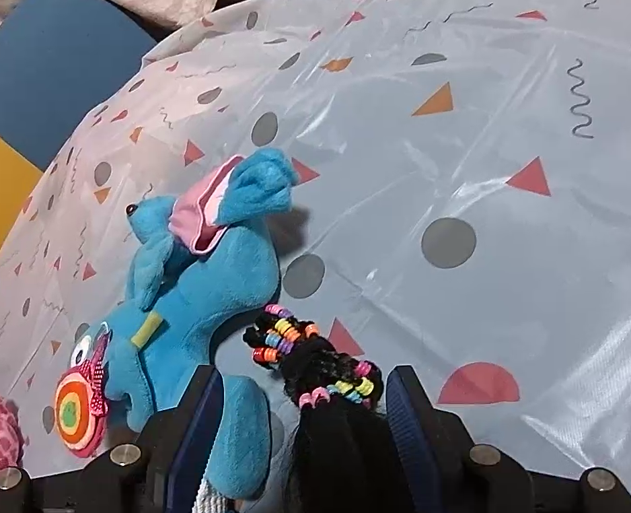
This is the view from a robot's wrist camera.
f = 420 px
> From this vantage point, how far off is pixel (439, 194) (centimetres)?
The distance from the camera to pixel (439, 194) is 23.1cm.
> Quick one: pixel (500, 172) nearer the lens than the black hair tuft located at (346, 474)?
no
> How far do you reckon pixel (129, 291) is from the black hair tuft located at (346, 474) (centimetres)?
The estimated distance from the black hair tuft located at (346, 474) to pixel (129, 291) is 20.5cm.
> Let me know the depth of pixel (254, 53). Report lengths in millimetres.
Pixel (254, 53) is at a depth of 475mm.
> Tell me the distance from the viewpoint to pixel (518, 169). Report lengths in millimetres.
Pixel (518, 169) sits 209mm from the camera.
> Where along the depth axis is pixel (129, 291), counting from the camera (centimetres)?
From the viewpoint of this photo, pixel (129, 291) is 26.2cm away.
